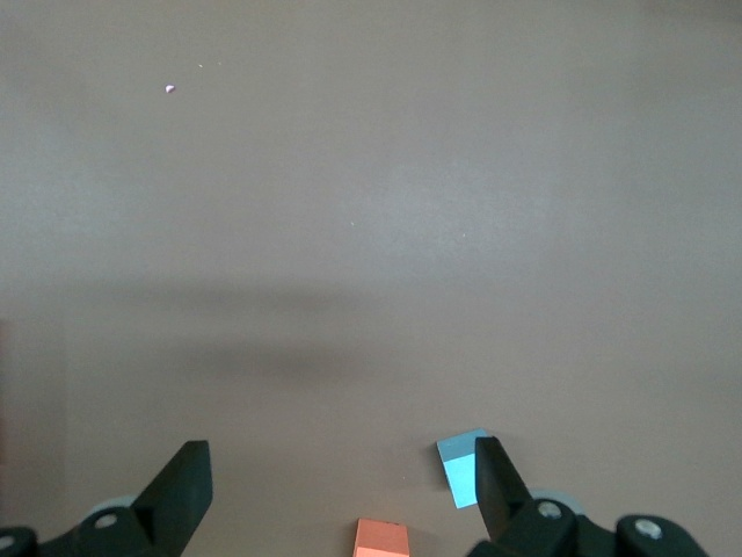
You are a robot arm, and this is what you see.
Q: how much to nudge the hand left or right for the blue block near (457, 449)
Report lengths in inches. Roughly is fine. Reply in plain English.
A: I need to move sideways to line up with the blue block near (457, 449), and the move is 4 in right.
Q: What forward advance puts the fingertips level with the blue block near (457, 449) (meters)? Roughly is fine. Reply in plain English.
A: Looking down the gripper's axis, the fingertips are behind the blue block near (457, 449) by 0.35 m.
